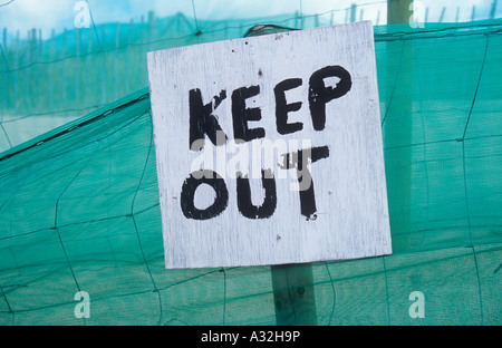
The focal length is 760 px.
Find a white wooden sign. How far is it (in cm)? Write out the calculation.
Pixel: (270, 148)
Endpoints: (216, 264), (326, 28)
Apparent span = √((326 - 216)² + (264 - 28)²) = 260 px
True span ≈ 43.0 cm
Depth = focal length × true span / apparent span = 760 × 43.0 / 260 = 125.7 cm
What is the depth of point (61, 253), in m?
1.642
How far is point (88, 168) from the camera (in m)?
1.638
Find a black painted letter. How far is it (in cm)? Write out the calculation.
Pixel: (306, 176)
Endpoints: (305, 148), (307, 219)
Apparent span = √((307 - 305)² + (219 - 148)²) = 71 px
True span ≈ 11.5 cm
Depth = focal length × true span / apparent span = 760 × 11.5 / 71 = 123.1 cm
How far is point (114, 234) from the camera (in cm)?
161.3
